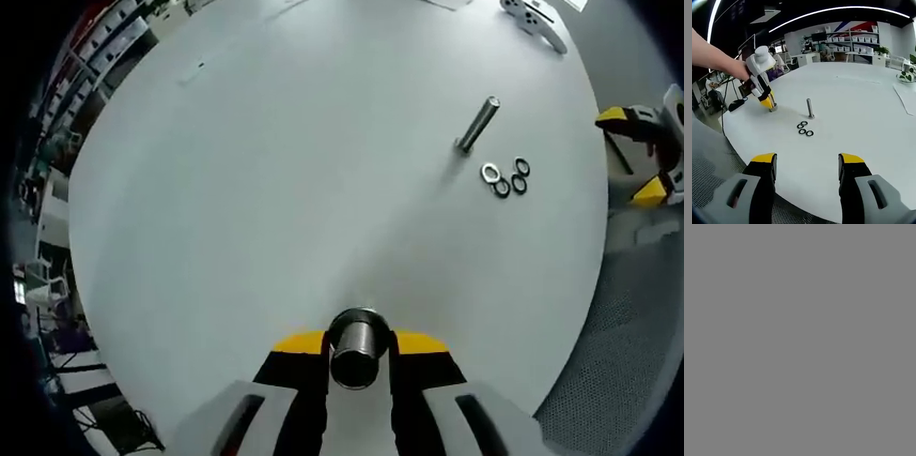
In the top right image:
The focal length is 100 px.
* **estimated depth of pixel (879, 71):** 568 millimeters
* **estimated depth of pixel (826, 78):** 538 millimeters
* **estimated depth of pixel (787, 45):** 5012 millimeters
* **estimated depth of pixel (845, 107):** 293 millimeters
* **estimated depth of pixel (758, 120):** 324 millimeters
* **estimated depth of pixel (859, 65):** 745 millimeters
